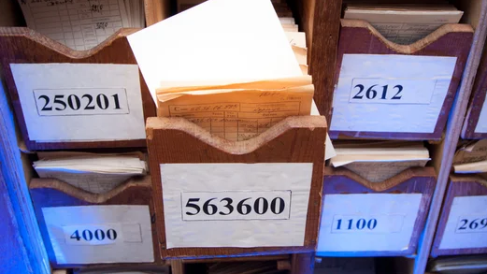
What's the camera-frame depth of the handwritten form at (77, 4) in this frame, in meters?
0.75 m
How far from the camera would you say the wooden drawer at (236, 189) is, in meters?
0.65 m
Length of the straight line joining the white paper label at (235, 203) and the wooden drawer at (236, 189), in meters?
0.02 m
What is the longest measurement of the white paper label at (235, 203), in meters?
0.14 m
